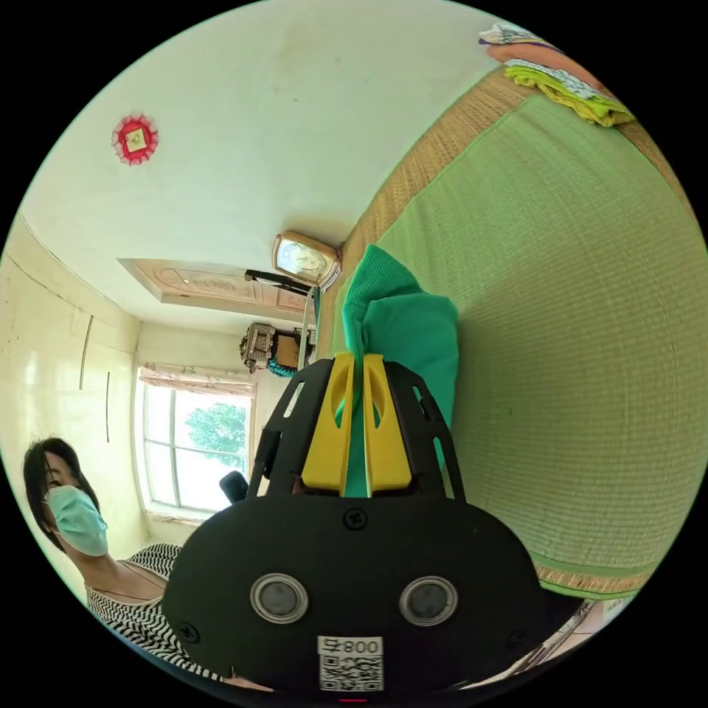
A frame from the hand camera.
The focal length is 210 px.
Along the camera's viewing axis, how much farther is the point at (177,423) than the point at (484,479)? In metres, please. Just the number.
2.3
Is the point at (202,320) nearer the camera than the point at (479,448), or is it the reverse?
point at (479,448)
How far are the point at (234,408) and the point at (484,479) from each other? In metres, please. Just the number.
3.4
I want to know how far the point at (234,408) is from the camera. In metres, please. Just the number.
2.9
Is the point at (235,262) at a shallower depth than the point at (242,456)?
Yes.
